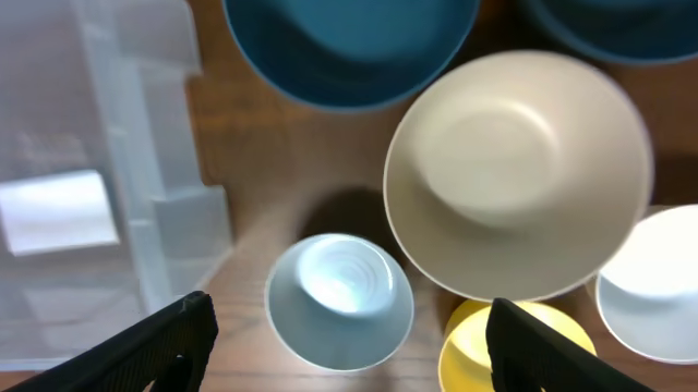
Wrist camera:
To tow the light blue cup located at (338, 295) farther from the yellow cup located at (464, 359), which way should the robot drag it, right or left? Return JSON.
Answer:
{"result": "left"}
Which sits closer to the frame's left border: the light blue cup located at (338, 295) or the yellow cup located at (464, 359)? Return JSON.
Answer:
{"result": "the light blue cup"}
